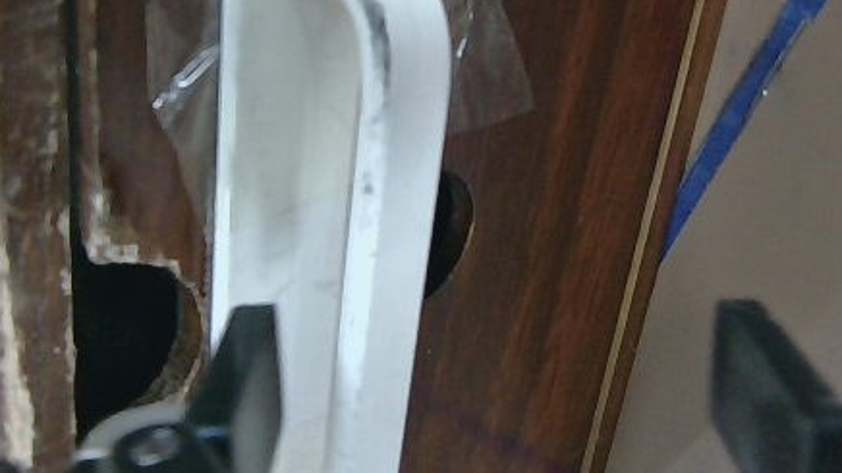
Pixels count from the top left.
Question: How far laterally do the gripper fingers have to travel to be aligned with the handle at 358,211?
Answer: 2.2 cm to the left.

